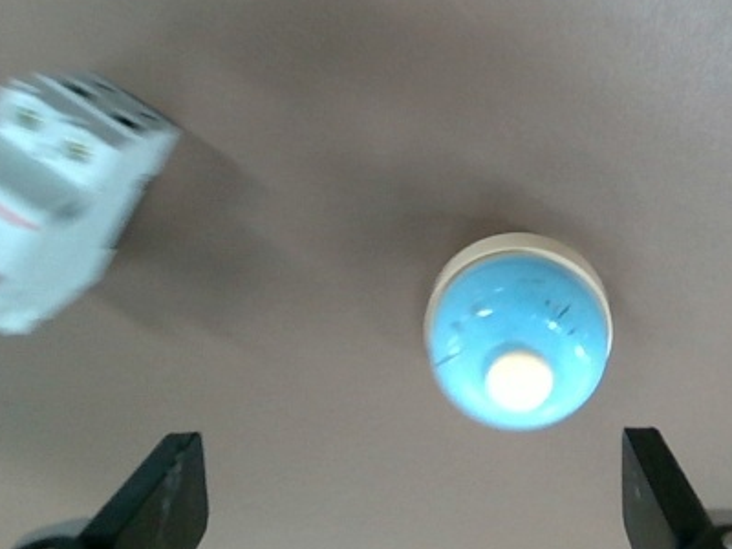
In the pointing direction, the distance still to close between the jaws and the bell is 0.052 m.
With respect to the gripper tips, the lateral displacement of the bell is 0.029 m to the right.
Aligning the fingers with the bell, as seen in the wrist camera, takes a vertical move of 0.010 m up.
